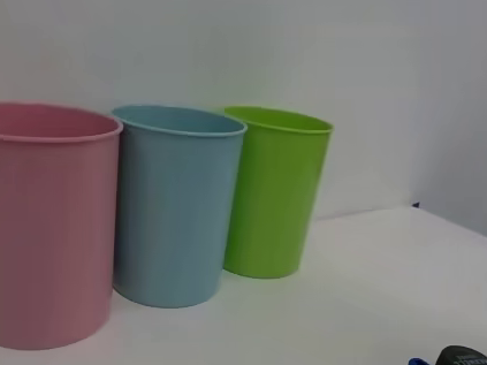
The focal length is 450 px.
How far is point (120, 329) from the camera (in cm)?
51.8
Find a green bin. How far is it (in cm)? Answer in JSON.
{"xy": [280, 168], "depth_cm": 59.6}
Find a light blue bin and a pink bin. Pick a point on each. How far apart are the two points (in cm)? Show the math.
Light blue bin: pixel (176, 185), depth: about 49.9 cm
Pink bin: pixel (42, 204), depth: about 40.1 cm
Offset in the image plane: about 11.0 cm
Depth offset = 49.9 - 40.1 = 9.8 cm
Straight-line distance = sqrt(offset in the image plane^2 + depth offset^2) = sqrt(11.0^2 + 9.8^2) = 14.7 cm
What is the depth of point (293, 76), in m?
0.717
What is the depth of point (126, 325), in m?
0.526
